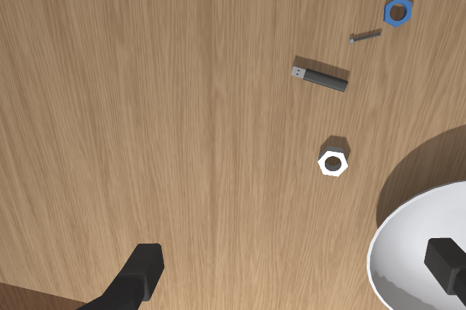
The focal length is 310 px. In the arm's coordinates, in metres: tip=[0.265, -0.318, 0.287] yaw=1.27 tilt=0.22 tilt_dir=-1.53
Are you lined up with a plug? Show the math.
Plug: at (320, 78)
Going straight down, the gripper lands at: (318, 111)
Gap right in the image ~ 0.000 m
Gap up in the image ~ 0.033 m
Image right, in the arm's axes = (cos(yaw), sin(yaw)) = (cos(1.27), sin(1.27)) = (0.296, 0.955)
Image up, in the arm's axes = (-sin(yaw), cos(yaw)) = (-0.955, 0.296)
Move = gap right * image right + gap up * image up = 0.000 * (0.296, 0.955) + 0.033 * (-0.955, 0.296) = (-0.032, 0.010) m
New position = tip + move = (0.265, -0.318) + (-0.032, 0.010) = (0.233, -0.308) m
Length of the move = sqrt((-0.032)**2 + 0.010**2) = 0.034 m
Lined up (within 0.02 m)? 0.034 >= 0.02, so no
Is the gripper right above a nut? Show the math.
Nut: at (333, 168)
Going straight down, the gripper lands at: (318, 111)
Gap right in the image ~ 0.018 m
Gap up in the image ~ -0.056 m
Image right, in the arm's axes = (cos(yaw), sin(yaw)) = (cos(1.27), sin(1.27)) = (0.296, 0.955)
Image up, in the arm's axes = (-sin(yaw), cos(yaw)) = (-0.955, 0.296)
Move = gap right * image right + gap up * image up = 0.018 * (0.296, 0.955) + (-0.056) * (-0.955, 0.296) = (0.059, 0.001) m
New position = tip + move = (0.265, -0.318) + (0.059, 0.001) = (0.324, -0.317) m
Length of the move = sqrt(0.059**2 + 0.001**2) = 0.059 m
Lined up (within 0.02 m)? 0.059 >= 0.02, so no
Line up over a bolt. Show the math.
Bolt: at (364, 37)
Going straight down, the gripper lands at: (318, 111)
Gap right in the image ~ 0.035 m
Gap up in the image ~ 0.066 m
Image right, in the arm's axes = (cos(yaw), sin(yaw)) = (cos(1.27), sin(1.27)) = (0.296, 0.955)
Image up, in the arm's axes = (-sin(yaw), cos(yaw)) = (-0.955, 0.296)
Move = gap right * image right + gap up * image up = 0.035 * (0.296, 0.955) + 0.066 * (-0.955, 0.296) = (-0.053, 0.053) m
New position = tip + move = (0.265, -0.318) + (-0.053, 0.053) = (0.212, -0.265) m
Length of the move = sqrt((-0.053)**2 + 0.053**2) = 0.075 m
Lined up before moving (within 0.02 m)? 0.075 >= 0.02, so no
